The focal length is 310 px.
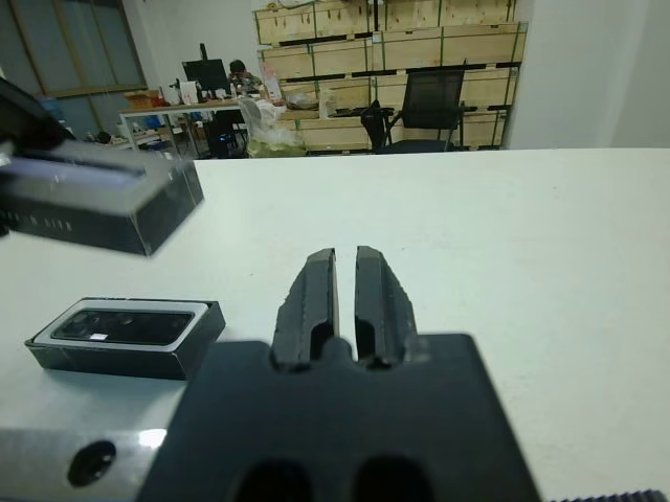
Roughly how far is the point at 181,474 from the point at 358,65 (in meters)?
3.154

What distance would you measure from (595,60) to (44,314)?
2.751m

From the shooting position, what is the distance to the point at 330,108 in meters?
2.807

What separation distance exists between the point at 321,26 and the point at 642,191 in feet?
9.914

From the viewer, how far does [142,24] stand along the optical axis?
160.61 inches

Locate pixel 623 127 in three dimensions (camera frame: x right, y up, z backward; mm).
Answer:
(1745, 891, -1910)

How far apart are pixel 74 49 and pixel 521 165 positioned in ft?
17.925

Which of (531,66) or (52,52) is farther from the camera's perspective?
(52,52)

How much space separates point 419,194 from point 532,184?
153 mm

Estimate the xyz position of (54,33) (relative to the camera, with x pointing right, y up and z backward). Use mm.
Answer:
(-3442, 2776, -3460)

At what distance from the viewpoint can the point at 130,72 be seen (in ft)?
14.367

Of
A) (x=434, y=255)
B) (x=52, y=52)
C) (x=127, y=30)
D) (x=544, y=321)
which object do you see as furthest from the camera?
(x=127, y=30)

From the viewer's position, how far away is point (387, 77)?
245.8 centimetres

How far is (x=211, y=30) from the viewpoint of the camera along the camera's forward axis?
3.871 meters

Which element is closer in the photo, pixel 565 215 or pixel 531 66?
pixel 565 215

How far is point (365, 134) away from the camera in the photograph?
254.9cm

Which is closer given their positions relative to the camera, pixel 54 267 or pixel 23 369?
pixel 23 369

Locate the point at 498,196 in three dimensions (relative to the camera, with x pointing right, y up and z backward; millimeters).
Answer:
(194, 92, -395)

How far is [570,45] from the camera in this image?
1898 millimetres

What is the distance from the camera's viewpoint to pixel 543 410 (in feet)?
0.493

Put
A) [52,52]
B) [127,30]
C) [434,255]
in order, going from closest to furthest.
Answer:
[434,255] < [52,52] < [127,30]

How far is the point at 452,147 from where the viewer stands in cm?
230.1

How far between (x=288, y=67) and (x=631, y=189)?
3.121 meters
